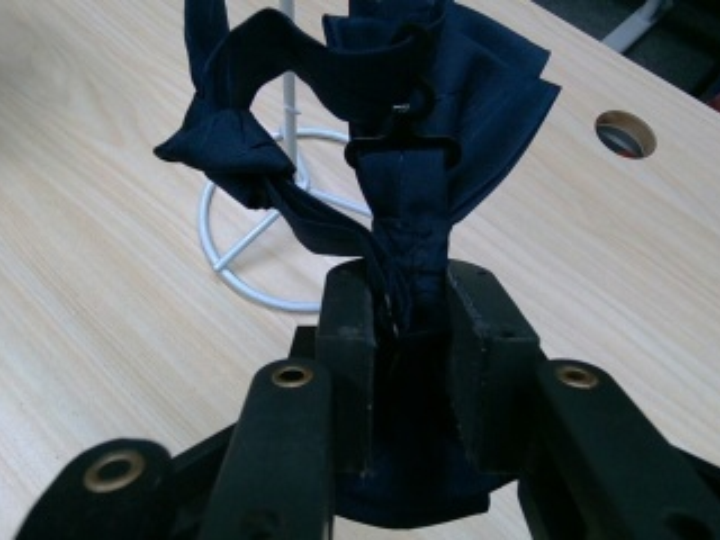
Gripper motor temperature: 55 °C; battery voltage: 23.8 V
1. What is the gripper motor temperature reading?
The gripper motor temperature reads 55 °C.
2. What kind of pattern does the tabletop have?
The tabletop has a pale wood-grain pattern with fine streaks.
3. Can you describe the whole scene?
A black two-fingered gripper is holding a piece of dark navy fabric with a strap and a dark clip on it. Behind it, a white wire stand with a round base rests on a light wood-look table. The table also has a round hole near its right side.
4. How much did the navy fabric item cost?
I can't tell its price from the photo.
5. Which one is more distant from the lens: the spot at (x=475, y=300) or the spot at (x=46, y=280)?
That would be the spot at (x=46, y=280).
